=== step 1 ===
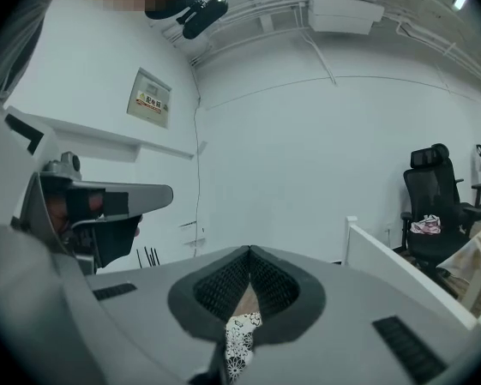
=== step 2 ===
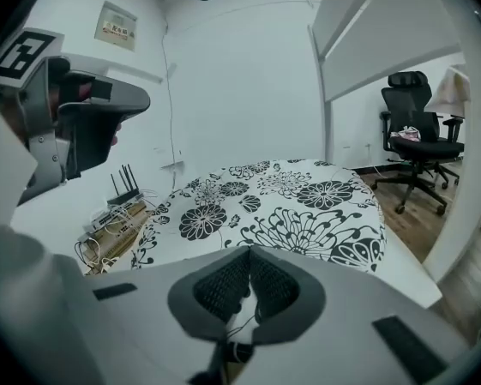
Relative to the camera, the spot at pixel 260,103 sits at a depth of 40.9 in.
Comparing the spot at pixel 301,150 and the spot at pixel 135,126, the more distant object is the spot at pixel 301,150.
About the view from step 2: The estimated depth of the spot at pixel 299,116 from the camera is 39.9 in.
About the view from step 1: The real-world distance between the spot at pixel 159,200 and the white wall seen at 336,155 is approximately 53.4 in.
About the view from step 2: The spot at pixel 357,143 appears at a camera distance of 37.6 in.
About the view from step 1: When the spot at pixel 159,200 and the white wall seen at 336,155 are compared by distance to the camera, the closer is the spot at pixel 159,200.
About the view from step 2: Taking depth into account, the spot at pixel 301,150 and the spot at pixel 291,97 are 20.2 in apart.
